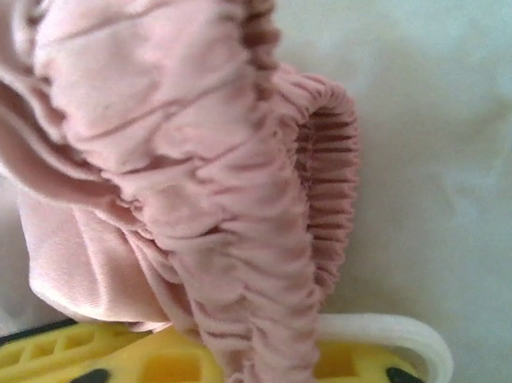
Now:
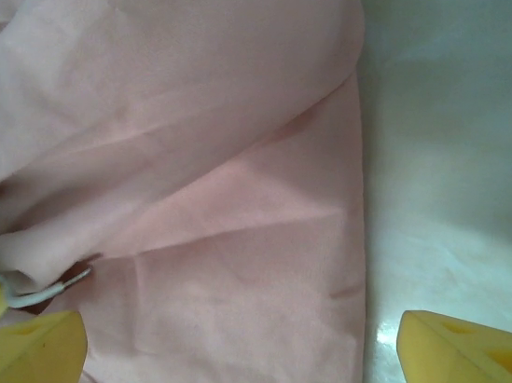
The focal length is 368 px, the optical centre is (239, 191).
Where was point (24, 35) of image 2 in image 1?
out of view
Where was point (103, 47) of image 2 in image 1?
out of view
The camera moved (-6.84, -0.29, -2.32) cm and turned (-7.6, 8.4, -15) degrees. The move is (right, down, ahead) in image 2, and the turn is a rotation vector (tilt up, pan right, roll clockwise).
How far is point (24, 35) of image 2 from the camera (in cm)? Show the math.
Match in image 1: out of view, so can't triangulate
Depth by eye ≈ 14.1 cm
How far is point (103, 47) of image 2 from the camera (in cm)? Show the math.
Match in image 1: out of view, so can't triangulate
Depth by eye ≈ 13.1 cm
